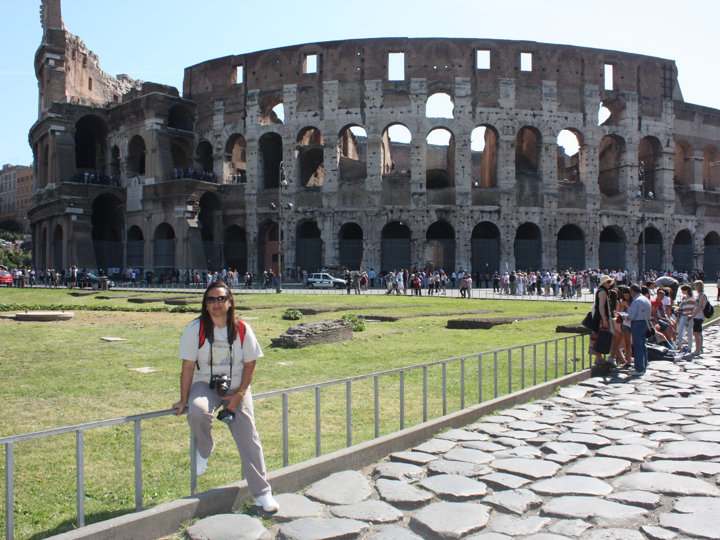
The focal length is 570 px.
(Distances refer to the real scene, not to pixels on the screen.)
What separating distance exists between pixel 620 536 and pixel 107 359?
25.6 feet

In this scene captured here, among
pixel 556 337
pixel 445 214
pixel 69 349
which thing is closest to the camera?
pixel 69 349

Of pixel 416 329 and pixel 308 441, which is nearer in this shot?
pixel 308 441

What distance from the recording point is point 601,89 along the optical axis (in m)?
36.9

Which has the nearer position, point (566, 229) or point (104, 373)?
point (104, 373)

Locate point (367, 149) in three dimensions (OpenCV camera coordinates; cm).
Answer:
(49, -742, 3533)

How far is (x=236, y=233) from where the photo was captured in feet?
129

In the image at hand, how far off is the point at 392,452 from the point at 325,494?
1.07 m

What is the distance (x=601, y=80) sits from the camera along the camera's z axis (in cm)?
3679

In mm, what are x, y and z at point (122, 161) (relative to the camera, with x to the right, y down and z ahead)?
(-16772, -7668, 40292)

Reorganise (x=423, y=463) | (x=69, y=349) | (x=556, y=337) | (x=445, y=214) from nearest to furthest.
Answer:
(x=423, y=463), (x=69, y=349), (x=556, y=337), (x=445, y=214)

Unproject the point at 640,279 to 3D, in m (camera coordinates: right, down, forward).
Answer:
(16.63, 0.58, 34.25)

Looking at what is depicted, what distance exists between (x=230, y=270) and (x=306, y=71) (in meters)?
13.6

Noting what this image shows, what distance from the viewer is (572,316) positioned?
17.2 m

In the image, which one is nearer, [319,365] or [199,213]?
[319,365]

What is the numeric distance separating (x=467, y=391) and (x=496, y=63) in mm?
32423

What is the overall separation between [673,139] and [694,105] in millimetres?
3206

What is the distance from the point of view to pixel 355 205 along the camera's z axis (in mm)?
35250

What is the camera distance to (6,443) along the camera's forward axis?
2763 mm

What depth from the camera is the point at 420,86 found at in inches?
1372

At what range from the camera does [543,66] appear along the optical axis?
117 feet

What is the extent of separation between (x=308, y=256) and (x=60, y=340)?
1006 inches

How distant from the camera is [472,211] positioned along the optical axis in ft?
115
